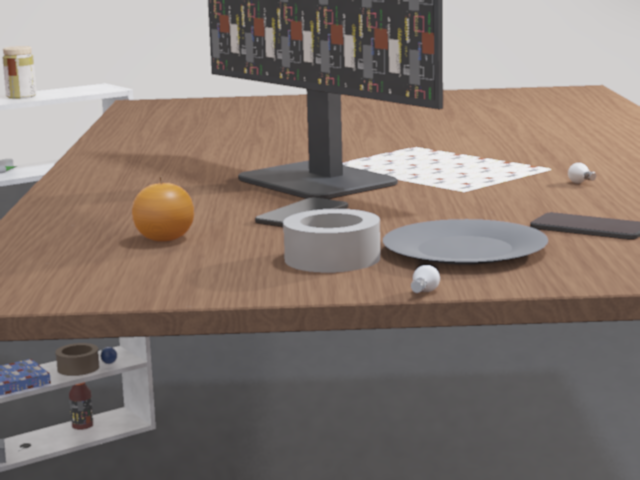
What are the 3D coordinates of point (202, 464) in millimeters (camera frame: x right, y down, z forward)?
(-278, 531, 2953)

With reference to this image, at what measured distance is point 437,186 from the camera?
188.5cm

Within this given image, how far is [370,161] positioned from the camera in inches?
82.09

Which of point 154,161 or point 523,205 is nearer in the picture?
point 523,205

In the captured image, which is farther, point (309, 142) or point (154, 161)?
point (154, 161)

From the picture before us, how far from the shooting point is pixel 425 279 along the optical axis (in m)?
1.352

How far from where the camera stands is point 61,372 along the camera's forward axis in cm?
304.5

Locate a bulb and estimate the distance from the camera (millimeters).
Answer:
[580,173], 1860 millimeters

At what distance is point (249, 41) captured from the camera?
2.012 meters

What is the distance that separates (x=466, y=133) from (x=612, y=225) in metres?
0.748

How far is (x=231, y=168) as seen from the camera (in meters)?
2.064

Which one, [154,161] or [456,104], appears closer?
[154,161]

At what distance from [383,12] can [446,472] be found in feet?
4.702

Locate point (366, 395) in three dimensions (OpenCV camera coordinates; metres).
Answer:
(0.124, 0.416, 3.340)

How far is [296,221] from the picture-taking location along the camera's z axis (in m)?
1.500

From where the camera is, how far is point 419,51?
1.693 metres

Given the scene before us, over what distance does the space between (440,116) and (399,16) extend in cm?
81.1

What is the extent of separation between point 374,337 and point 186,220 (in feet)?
7.358
